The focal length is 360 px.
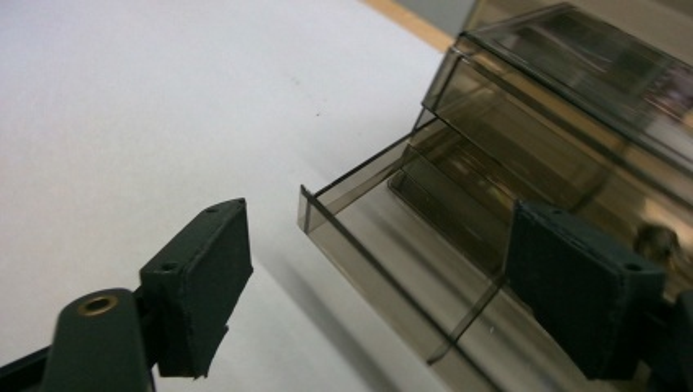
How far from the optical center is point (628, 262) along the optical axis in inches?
2.53

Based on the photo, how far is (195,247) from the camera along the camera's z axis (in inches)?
2.79

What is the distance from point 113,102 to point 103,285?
0.404 ft

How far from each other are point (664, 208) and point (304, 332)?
0.484ft

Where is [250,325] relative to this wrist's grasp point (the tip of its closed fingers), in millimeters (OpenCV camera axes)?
(-50, 50, 41)

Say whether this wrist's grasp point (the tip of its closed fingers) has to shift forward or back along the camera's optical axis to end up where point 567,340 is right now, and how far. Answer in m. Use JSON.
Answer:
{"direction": "back", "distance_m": 0.039}

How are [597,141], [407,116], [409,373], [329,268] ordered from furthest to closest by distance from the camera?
[407,116], [329,268], [409,373], [597,141]

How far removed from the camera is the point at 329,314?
0.165 metres

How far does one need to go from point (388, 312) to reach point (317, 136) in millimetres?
125

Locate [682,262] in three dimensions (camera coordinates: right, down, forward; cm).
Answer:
(12.2, 2.4, 12.8)

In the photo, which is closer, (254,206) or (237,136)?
(254,206)

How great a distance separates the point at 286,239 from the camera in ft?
0.605

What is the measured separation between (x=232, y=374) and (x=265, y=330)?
0.82 inches

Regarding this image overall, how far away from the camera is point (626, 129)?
0.128 metres

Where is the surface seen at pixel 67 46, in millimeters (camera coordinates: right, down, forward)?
(-189, -101, 239)

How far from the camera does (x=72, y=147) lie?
0.620ft

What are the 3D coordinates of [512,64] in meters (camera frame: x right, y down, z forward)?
(0.067, -0.053, 0.143)

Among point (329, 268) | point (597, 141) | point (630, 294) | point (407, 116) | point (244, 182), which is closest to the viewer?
point (630, 294)

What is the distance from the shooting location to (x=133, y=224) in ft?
0.558

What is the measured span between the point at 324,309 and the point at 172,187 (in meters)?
0.103

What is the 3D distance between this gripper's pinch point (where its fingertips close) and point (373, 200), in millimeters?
103

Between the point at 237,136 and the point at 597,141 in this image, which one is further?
the point at 237,136

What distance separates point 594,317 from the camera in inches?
2.65

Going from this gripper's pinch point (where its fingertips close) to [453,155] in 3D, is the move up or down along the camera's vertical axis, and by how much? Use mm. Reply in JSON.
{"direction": "up", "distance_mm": 27}

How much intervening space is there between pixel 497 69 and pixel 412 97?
0.506ft

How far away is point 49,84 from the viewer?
8.44 inches
